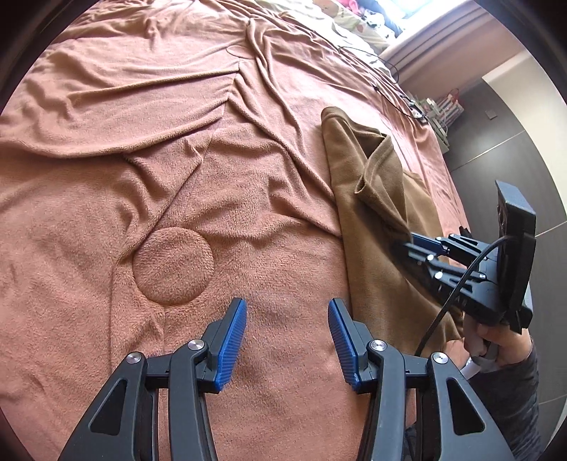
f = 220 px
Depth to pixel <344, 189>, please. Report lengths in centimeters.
21.0

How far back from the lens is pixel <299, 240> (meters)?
0.177

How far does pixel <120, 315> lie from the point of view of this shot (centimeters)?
9.5

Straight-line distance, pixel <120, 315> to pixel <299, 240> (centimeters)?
14.2

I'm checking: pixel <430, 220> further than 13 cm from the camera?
Yes.

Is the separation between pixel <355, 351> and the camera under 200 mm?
Yes.

